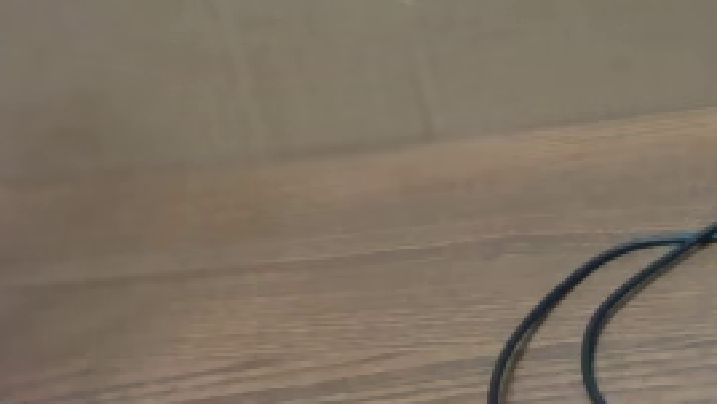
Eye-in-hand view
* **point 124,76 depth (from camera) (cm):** 72
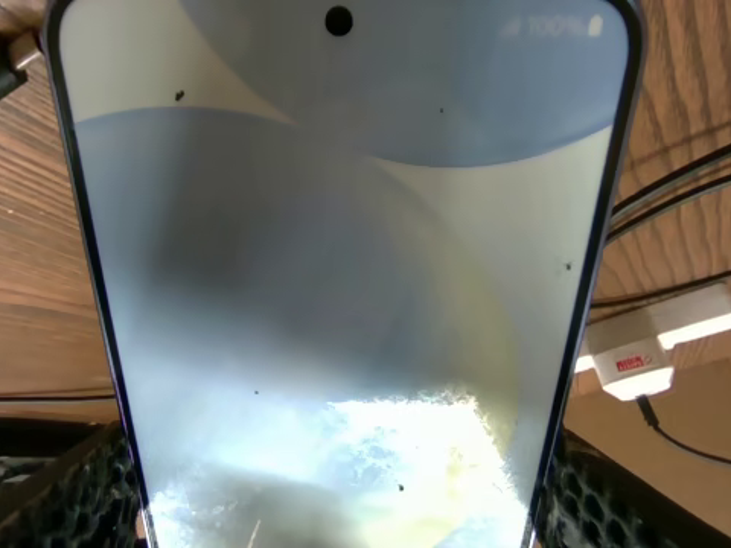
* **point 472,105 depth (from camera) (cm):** 6
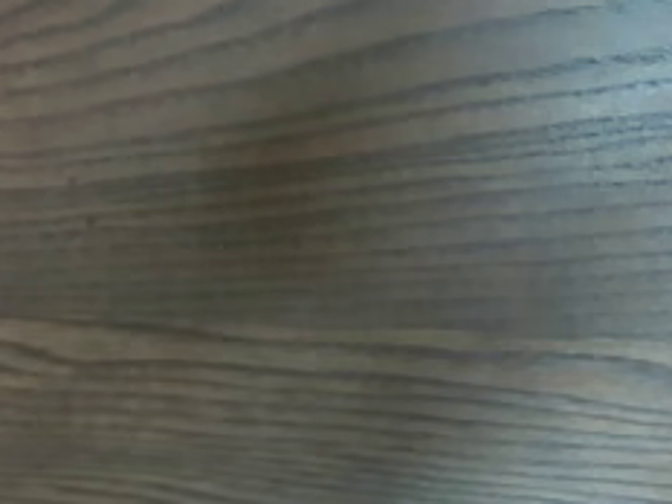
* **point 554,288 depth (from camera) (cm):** 29
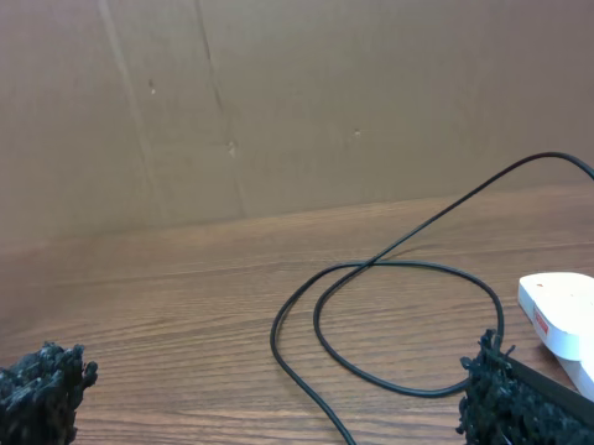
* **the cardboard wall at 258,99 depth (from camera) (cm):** 58
